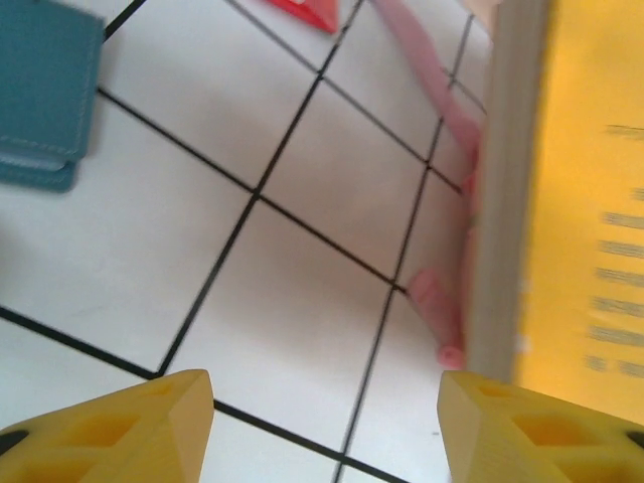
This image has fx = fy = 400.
How much distance separates the camera from pixel 154,231?
A: 12.5 cm B: 17.7 cm
Answer:
B: 17.7 cm
How much distance separates the camera from pixel 408,288?
A: 49.3 cm B: 24.8 cm C: 194.9 cm D: 98.0 cm
Answer:
B: 24.8 cm
How much distance separates the camera from pixel 436,445?
A: 23.0 cm B: 32.5 cm C: 11.5 cm D: 16.2 cm
Answer:
A: 23.0 cm
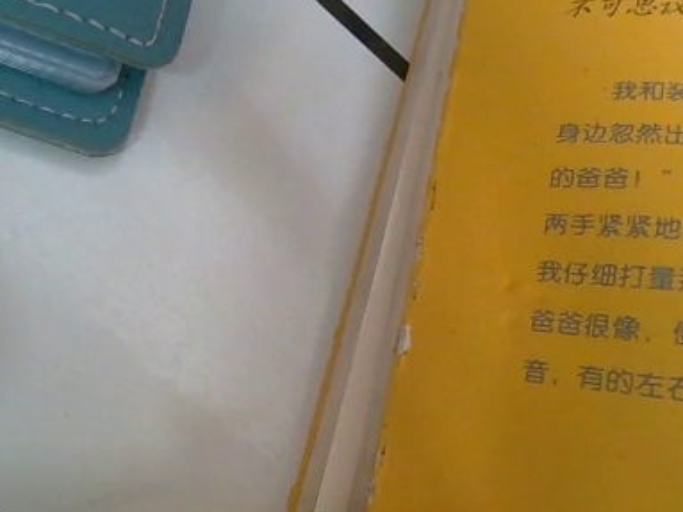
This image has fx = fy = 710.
How much distance separates the camera from pixel 230,8?
A: 55.7 cm B: 5.6 cm C: 12.1 cm D: 26.0 cm
Answer:
C: 12.1 cm
How much distance separates the camera from pixel 49,329?
A: 9.8 cm B: 1.4 cm C: 5.2 cm D: 2.7 cm
Answer:
A: 9.8 cm
How much distance separates the camera from pixel 284,136?
A: 22.9 cm B: 6.3 cm C: 12.0 cm D: 43.8 cm
Answer:
C: 12.0 cm
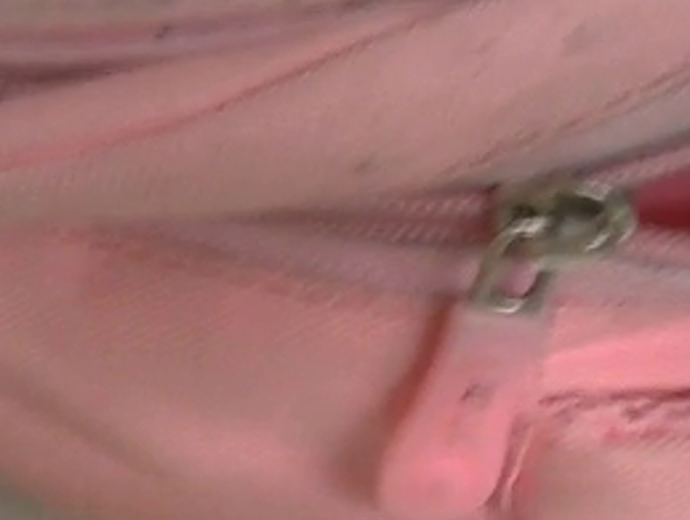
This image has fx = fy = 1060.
How much distance separates the camera from pixel 496,425?
A: 40.3 cm B: 26.3 cm C: 17.1 cm D: 11.2 cm
Answer:
D: 11.2 cm
How much distance separates the camera from pixel 169,166?
A: 7.0 cm B: 11.0 cm C: 4.5 cm
Answer:
B: 11.0 cm
How much distance separates the camera from pixel 376,425?
A: 21.6 cm B: 11.6 cm
Answer:
B: 11.6 cm
